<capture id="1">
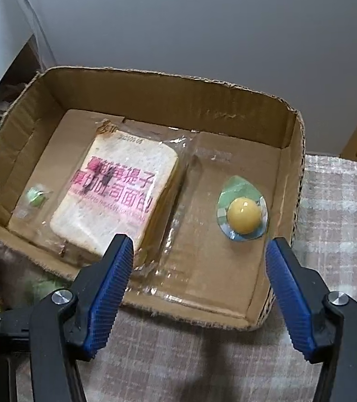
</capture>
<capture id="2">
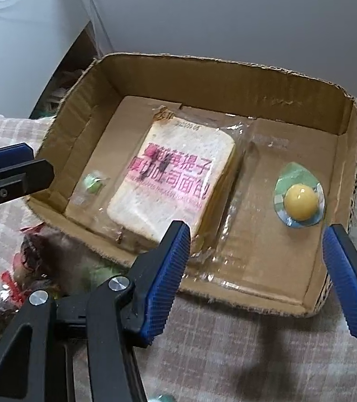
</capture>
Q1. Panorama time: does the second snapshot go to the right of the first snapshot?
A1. no

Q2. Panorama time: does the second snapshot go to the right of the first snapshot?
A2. no

